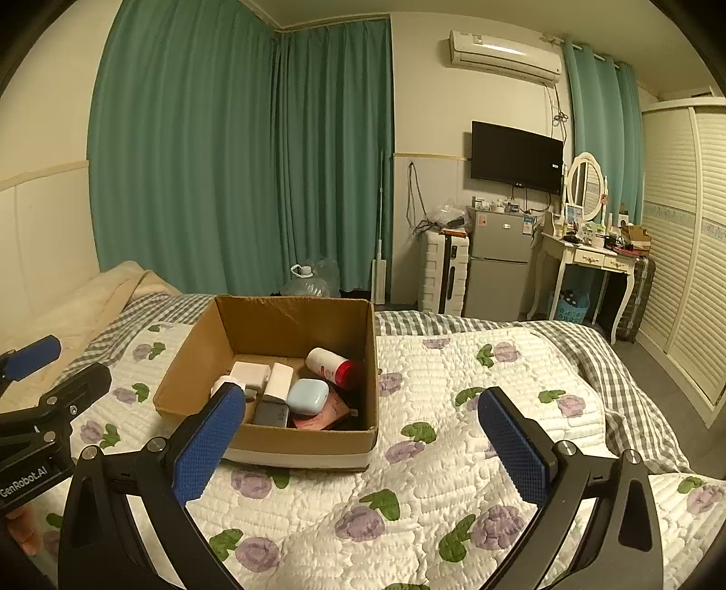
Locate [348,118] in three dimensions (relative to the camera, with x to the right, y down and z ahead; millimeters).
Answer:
(-104, -1421, 1802)

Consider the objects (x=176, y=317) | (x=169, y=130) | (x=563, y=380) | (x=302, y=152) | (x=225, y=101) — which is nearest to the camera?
(x=563, y=380)

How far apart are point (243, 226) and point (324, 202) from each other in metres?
0.71

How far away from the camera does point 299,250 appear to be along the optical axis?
90.47 inches

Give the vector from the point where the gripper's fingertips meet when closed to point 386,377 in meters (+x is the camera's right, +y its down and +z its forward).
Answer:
(0.033, 0.068, 0.264)

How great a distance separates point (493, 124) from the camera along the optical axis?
1524 mm

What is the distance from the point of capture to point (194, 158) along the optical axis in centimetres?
112.5

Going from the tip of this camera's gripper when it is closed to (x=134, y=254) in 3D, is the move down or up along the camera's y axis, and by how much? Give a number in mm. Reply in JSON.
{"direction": "up", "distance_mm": 255}

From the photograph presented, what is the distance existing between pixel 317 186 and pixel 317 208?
184 mm

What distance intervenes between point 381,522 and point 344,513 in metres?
0.04

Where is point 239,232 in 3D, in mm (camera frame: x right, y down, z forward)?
(-796, -464, 1653)

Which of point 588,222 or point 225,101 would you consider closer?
point 225,101

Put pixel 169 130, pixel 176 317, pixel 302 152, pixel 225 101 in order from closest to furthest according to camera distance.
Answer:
pixel 176 317
pixel 169 130
pixel 225 101
pixel 302 152

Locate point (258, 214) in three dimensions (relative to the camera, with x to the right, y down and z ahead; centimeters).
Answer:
(-75.7, -65.1, 187.3)

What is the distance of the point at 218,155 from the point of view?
4.285 feet

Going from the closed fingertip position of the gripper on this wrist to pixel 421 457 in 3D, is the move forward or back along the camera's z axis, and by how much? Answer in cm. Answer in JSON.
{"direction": "forward", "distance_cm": 13.7}

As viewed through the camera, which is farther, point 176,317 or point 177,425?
point 176,317

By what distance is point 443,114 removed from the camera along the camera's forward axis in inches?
64.69

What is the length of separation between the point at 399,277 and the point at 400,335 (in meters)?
1.78

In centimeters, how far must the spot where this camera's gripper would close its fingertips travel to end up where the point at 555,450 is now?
9.0

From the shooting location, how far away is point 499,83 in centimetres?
142.2

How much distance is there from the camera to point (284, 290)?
66.73 inches

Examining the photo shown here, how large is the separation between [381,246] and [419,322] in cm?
173.8

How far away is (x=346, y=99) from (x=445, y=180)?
3.276 feet

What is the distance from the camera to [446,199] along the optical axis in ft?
6.17

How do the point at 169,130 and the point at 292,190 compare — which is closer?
the point at 169,130

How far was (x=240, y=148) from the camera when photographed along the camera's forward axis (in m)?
1.49
